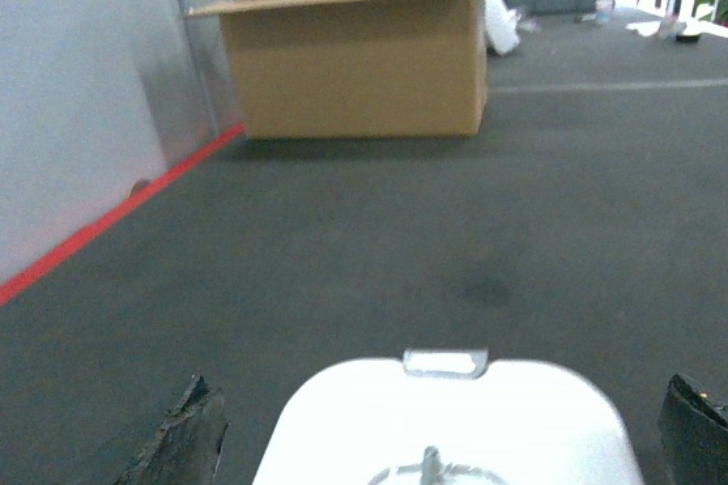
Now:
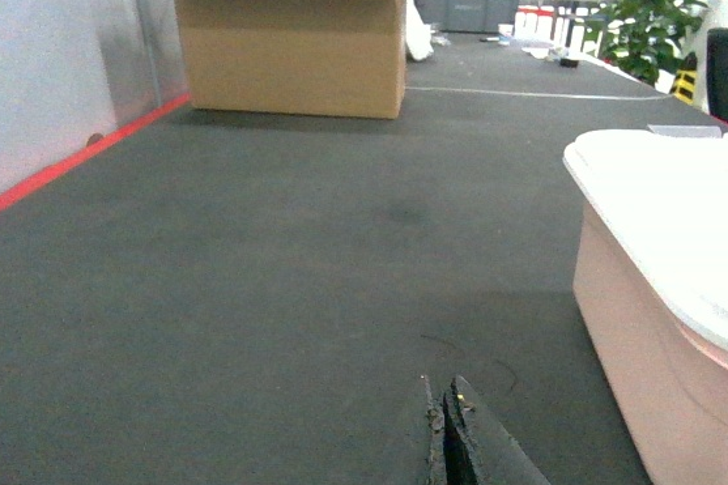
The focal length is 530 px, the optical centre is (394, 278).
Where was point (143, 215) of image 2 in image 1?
[161, 298]
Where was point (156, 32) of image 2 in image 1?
[207, 57]
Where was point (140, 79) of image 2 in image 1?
[190, 112]
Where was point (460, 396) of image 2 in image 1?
on the gripper
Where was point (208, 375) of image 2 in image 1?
out of view
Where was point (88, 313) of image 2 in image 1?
[52, 476]
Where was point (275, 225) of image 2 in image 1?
[313, 311]
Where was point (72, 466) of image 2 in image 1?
out of view
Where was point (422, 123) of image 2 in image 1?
[508, 139]
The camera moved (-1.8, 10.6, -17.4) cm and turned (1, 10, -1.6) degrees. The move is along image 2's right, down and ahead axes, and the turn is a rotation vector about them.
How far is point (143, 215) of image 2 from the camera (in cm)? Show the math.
Same point in image 1: (161, 298)
Lens distortion: small
Corrected for the turn = (161, 298) rotated by (-1, -10, 1.6) degrees = (39, 301)
Shift in x = 39 - 143 = -104 px
Pixels from centre = 39 - 394 = -355 px
Depth = (focal length * move right - pixels from centre * move ahead) / shift = (530 * (-1.8) - (-355) * (-17.4)) / (-104) = (-954 - 6177) / (-104) = -7131 / (-104) = 68.6 cm
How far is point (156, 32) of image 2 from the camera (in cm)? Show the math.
Same point in image 1: (207, 57)
Lens distortion: small
Corrected for the turn = (207, 57) rotated by (-1, -10, 1.6) degrees = (104, 44)
Shift in x = 104 - 156 = -52 px
Pixels from centre = 104 - 394 = -290 px
Depth = (focal length * move right - pixels from centre * move ahead) / shift = (530 * (-1.8) - (-290) * (-17.4)) / (-52) = (-954 - 5046) / (-52) = -6000 / (-52) = 115.4 cm
